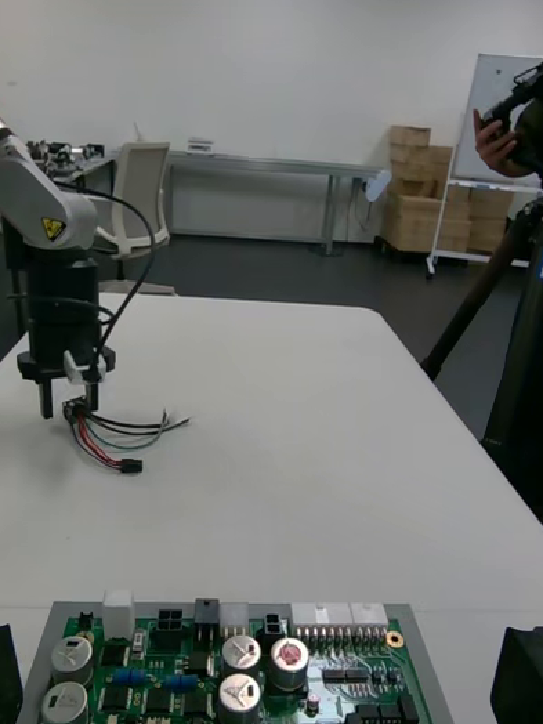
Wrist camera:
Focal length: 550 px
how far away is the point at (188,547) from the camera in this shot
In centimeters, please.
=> About 51.8 cm.
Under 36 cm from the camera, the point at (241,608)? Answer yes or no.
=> Yes.
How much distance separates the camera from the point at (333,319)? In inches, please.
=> About 46.9 in.
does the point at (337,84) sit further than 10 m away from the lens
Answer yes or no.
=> No.
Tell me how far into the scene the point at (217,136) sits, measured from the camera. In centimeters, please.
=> About 472.9 cm.
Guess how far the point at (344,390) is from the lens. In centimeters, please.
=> About 86.8 cm.
